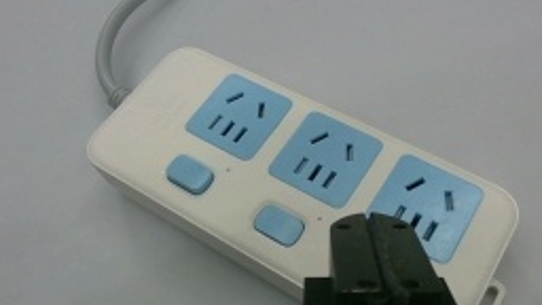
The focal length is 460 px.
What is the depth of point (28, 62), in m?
0.25
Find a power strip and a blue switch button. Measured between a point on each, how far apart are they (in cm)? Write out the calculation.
Power strip: at (238, 157), depth ~ 18.1 cm
Blue switch button: at (278, 225), depth ~ 16.8 cm
Difference in the image plane ~ 3.2 cm
Depth difference = 18.1 - 16.8 = 1.3 cm
Distance = sqrt(difference in the image plane**2 + depth difference**2) = sqrt(3.2**2 + 1.3**2) = 3.5 cm
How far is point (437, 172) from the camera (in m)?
0.17
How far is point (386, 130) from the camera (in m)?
0.22
